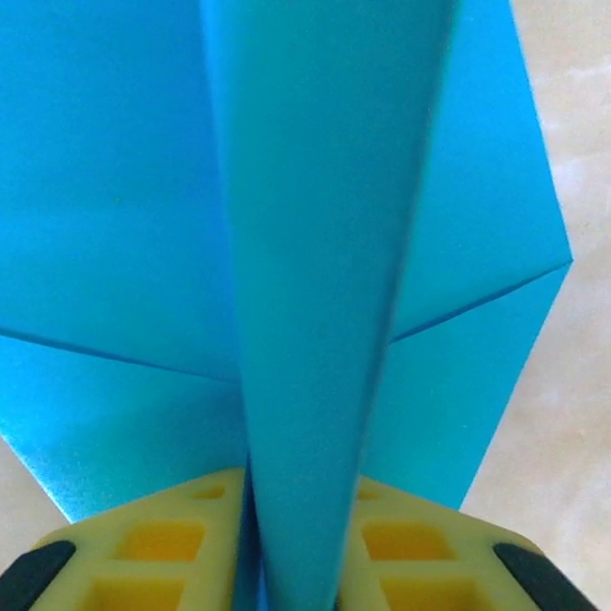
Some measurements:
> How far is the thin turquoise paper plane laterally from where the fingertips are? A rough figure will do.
left 3cm
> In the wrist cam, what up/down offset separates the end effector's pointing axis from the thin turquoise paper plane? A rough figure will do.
up 4cm
